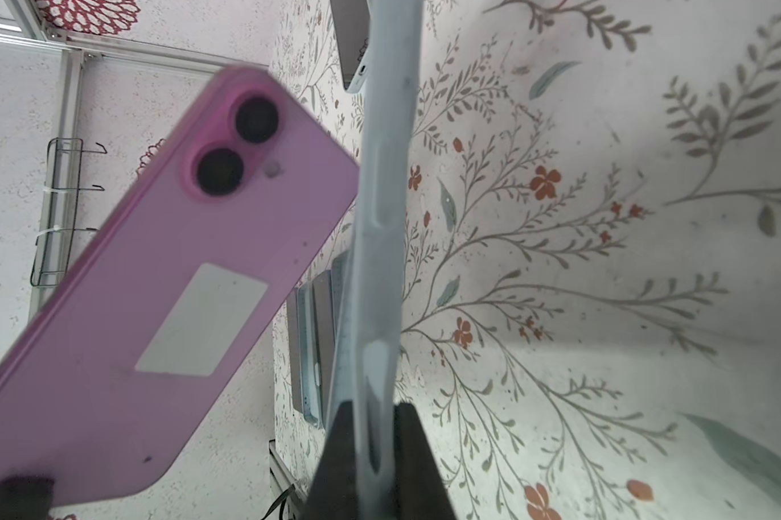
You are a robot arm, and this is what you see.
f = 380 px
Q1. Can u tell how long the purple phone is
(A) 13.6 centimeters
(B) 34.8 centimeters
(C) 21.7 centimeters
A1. A

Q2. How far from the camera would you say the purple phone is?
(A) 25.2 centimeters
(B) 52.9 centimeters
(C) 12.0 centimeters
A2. C

